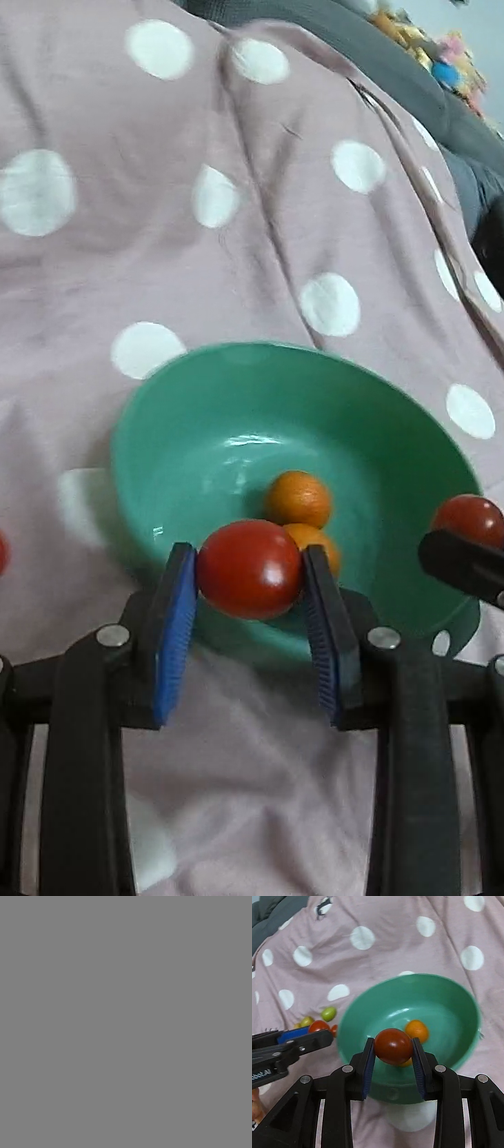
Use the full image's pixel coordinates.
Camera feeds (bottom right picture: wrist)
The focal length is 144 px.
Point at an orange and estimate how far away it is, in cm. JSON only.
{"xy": [417, 1030], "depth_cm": 21.9}
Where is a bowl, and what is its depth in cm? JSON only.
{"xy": [441, 989], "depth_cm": 25.3}
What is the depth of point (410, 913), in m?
0.363
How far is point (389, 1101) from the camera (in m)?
0.118
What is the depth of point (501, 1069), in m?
0.166
